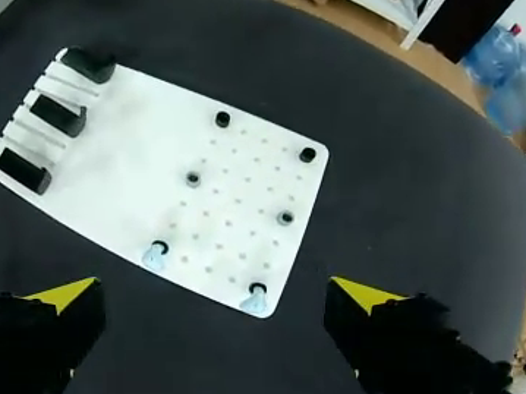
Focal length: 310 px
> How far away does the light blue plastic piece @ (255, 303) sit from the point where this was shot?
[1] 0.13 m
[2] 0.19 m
2
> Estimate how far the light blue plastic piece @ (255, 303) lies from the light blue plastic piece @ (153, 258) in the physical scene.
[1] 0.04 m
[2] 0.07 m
2
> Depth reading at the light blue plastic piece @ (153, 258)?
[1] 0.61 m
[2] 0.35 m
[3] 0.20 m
3
